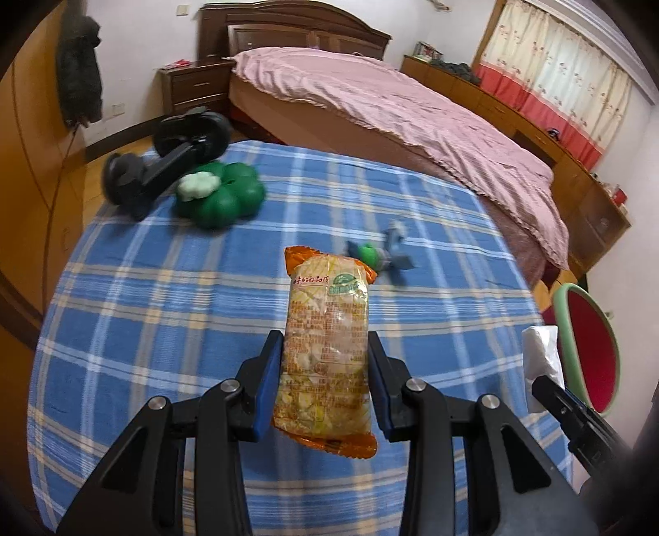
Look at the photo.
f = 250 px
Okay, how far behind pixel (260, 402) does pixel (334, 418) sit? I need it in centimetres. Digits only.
2.2
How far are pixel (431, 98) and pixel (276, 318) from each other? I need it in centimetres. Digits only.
193.2
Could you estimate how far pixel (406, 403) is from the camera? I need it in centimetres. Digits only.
7.2
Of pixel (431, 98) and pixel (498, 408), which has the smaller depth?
pixel (498, 408)
